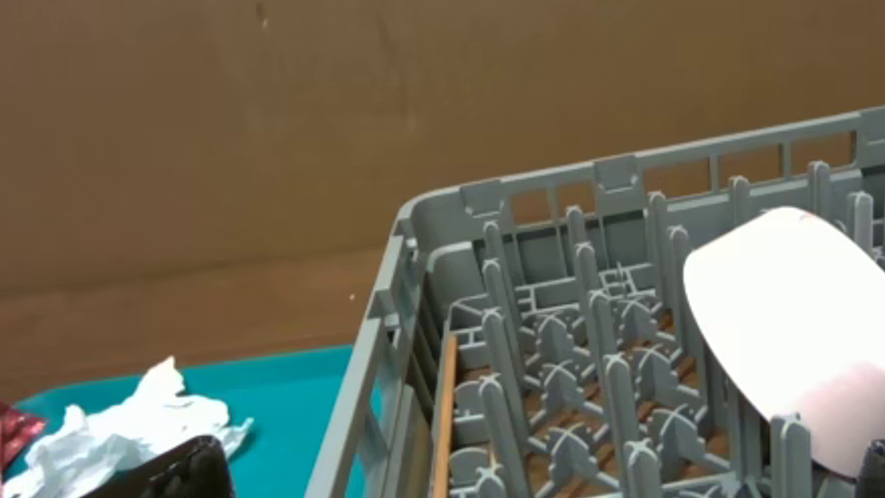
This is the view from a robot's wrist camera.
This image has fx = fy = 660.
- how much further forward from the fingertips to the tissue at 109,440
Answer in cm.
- 21.2 centimetres.
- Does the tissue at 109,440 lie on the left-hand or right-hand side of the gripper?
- Left.
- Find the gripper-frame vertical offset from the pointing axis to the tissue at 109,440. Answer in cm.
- 18.9 centimetres down.
